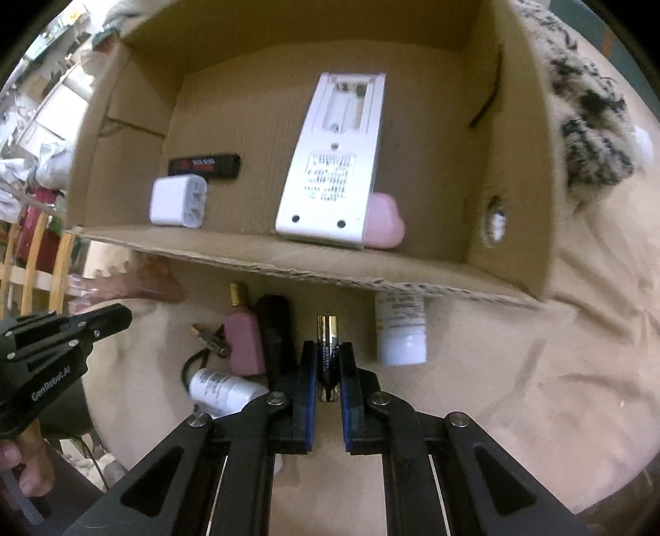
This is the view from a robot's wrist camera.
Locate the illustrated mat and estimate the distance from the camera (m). Not in this picture
i need the depth for the pink bottle
Report lengths in m. Digits only. 0.150
Give the 3D distance separating the surface at (131, 157) and the surface at (199, 202). Report lengths in m. Digits only. 0.096
From where this photo was taken, how far away is the white remote, in m? Digits only. 0.122
